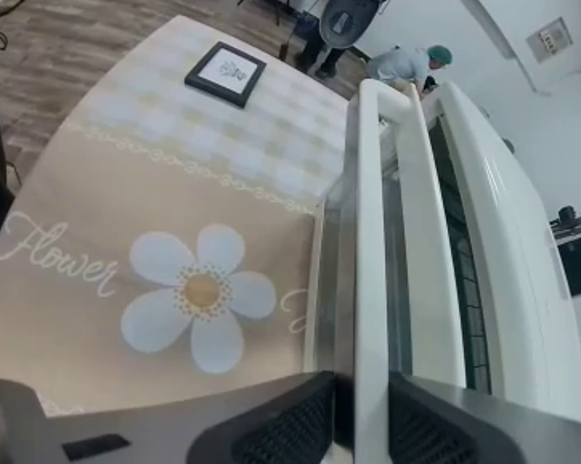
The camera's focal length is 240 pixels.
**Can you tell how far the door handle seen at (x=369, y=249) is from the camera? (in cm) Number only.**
10.7

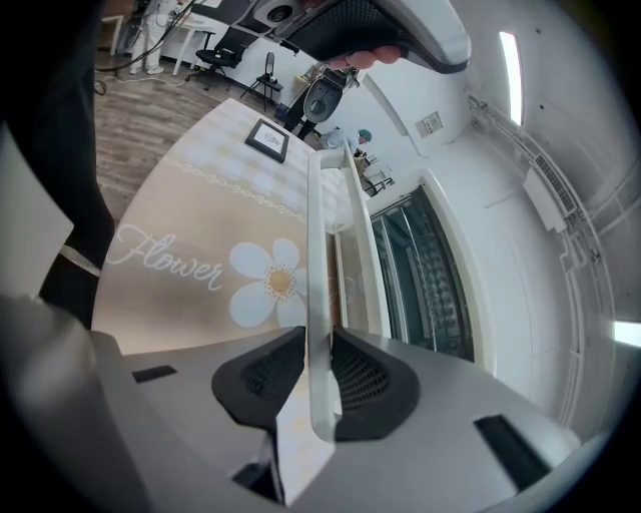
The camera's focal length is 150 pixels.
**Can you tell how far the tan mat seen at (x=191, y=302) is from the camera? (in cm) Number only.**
15.2

